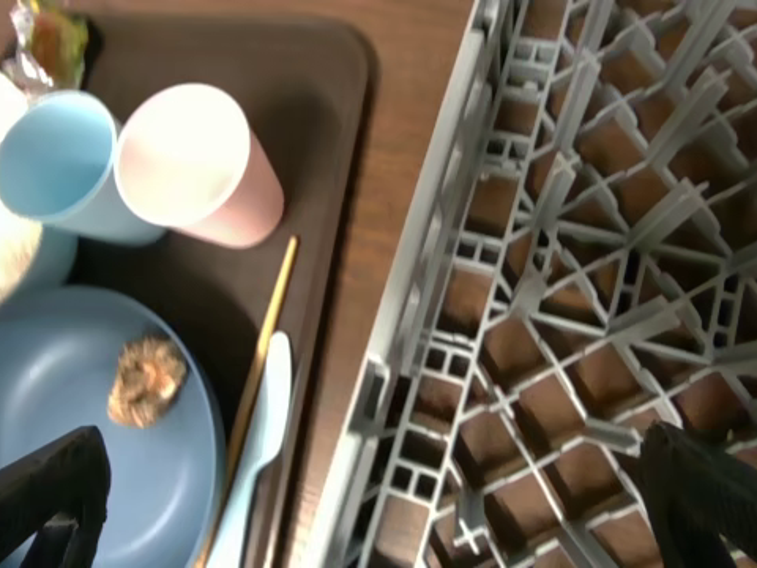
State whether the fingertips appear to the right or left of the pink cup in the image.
right
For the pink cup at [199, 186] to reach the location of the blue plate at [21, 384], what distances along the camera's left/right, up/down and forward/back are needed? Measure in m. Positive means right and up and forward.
(-0.12, -0.12, 0.02)
